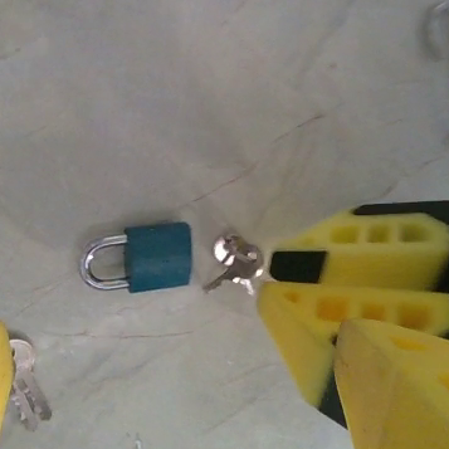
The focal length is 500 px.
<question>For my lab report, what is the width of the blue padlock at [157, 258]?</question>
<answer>around 2.4 centimeters</answer>
